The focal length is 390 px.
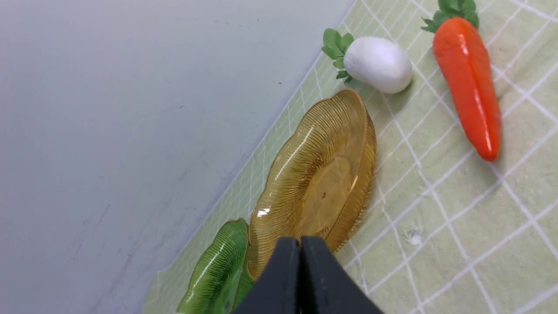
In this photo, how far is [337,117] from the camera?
505 millimetres

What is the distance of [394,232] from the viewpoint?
34.3cm

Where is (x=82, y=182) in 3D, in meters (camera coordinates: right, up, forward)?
(-0.468, -0.043, 0.906)

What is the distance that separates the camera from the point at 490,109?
280mm

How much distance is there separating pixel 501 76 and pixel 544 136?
0.07 metres

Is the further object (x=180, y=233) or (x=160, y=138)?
(x=180, y=233)

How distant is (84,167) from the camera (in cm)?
88.3

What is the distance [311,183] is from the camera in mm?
531

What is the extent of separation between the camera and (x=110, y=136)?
84.5 centimetres

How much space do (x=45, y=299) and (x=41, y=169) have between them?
0.49 meters

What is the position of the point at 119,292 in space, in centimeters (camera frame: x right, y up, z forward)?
(-48.7, -37.2, 115.2)

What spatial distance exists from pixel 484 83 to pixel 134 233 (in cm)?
92.5

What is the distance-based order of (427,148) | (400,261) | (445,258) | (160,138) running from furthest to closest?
1. (160,138)
2. (427,148)
3. (400,261)
4. (445,258)

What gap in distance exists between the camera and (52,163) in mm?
868

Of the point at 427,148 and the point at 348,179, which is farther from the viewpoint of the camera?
the point at 348,179

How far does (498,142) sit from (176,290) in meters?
0.83

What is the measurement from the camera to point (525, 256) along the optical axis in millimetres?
232

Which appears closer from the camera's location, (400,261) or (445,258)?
(445,258)

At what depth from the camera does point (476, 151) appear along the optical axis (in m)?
0.30

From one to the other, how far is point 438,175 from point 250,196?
476mm

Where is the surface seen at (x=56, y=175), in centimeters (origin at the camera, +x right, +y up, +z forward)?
(-51.5, -2.5, 88.7)

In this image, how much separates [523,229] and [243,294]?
0.34 meters

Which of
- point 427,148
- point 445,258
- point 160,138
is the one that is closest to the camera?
point 445,258
